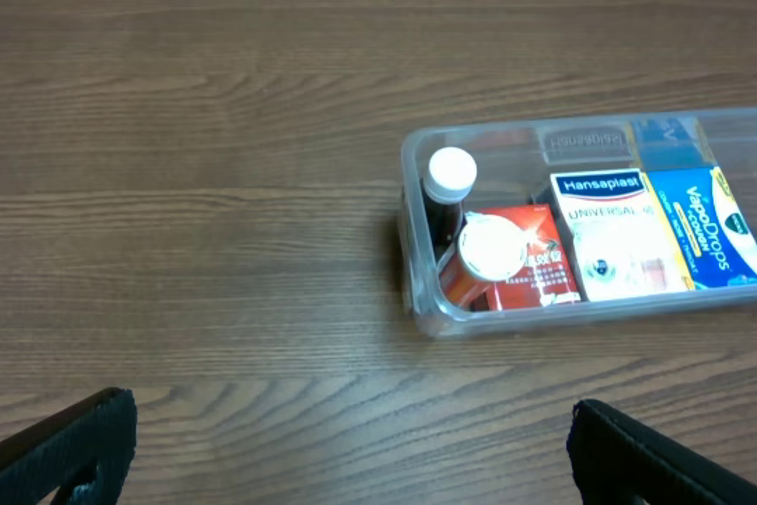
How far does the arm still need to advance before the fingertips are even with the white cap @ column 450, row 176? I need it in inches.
approx. 7.6 in
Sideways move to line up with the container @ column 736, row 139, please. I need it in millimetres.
right by 302 mm
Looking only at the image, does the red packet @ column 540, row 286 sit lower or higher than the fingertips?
higher
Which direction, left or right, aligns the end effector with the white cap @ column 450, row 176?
right
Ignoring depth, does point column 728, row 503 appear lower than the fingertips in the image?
yes
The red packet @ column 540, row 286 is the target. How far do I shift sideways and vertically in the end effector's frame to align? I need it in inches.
right by 5.5 in / down by 3.8 in
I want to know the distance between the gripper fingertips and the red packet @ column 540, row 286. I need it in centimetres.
approx. 27.4 cm
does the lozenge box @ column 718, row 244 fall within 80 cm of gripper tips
yes
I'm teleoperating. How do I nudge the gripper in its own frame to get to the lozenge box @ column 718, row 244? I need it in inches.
right by 11.4 in / down by 3.1 in / forward by 9.9 in
